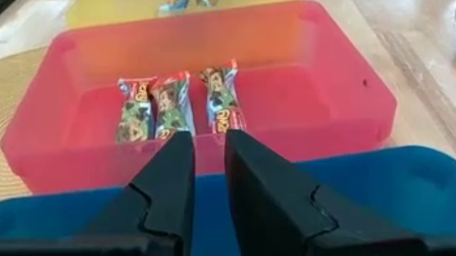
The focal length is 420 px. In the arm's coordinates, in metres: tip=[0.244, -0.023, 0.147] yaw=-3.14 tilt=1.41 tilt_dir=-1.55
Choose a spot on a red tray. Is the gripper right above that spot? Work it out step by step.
Red tray: at (319, 79)
Going straight down, the gripper lands: below the picture
Offset right in the picture ≈ 0.117 m
Offset up in the picture ≈ 0.258 m
Picture right, in the arm's axes = (cos(yaw), sin(yaw)) = (cos(-3.14), sin(-3.14)) = (-1.000, -0.002)
Picture up, in the arm's axes = (-sin(yaw), cos(yaw)) = (0.002, -1.000)
Move = offset right × picture right + offset up × picture up = 0.117 × (-1.000, -0.002) + 0.258 × (0.002, -1.000) = (-0.116, -0.258) m
New position = tip + move = (0.244, -0.023) + (-0.116, -0.258) = (0.128, -0.281) m
Distance to move = √((-0.116)² + (-0.258)²) = 0.283 m
Lined up (within 0.02 m)? 0.283 ≥ 0.02, so no
